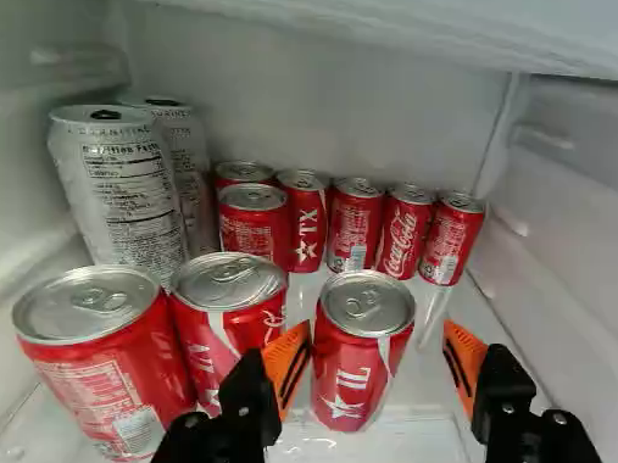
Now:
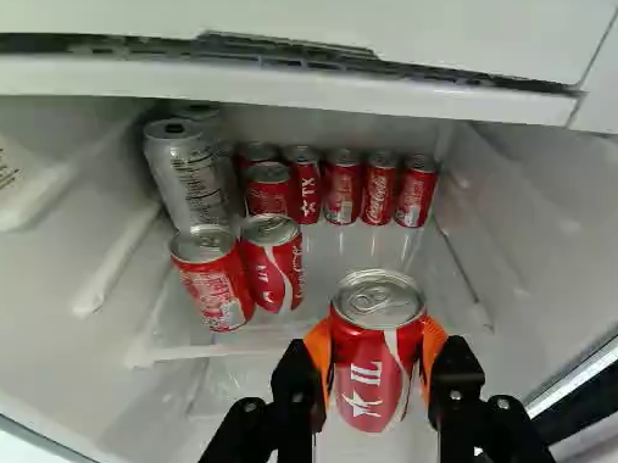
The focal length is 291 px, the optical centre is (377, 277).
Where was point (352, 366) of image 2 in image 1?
moved
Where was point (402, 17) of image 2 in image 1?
out of view
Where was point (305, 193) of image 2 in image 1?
[303, 230]
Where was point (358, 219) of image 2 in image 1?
[373, 270]
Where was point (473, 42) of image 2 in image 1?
out of view
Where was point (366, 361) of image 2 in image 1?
moved
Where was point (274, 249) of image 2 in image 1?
[228, 316]
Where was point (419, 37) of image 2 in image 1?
out of view
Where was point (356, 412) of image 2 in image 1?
moved
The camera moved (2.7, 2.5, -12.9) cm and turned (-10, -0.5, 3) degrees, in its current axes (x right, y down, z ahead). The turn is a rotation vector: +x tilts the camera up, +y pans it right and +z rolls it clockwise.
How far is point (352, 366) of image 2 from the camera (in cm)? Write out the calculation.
In image 1: it moved, so can't triangulate
Depth by eye ≈ 14.7 cm
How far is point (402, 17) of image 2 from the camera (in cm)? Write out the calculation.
In image 1: out of view, so can't triangulate
Depth by eye ≈ 13.6 cm
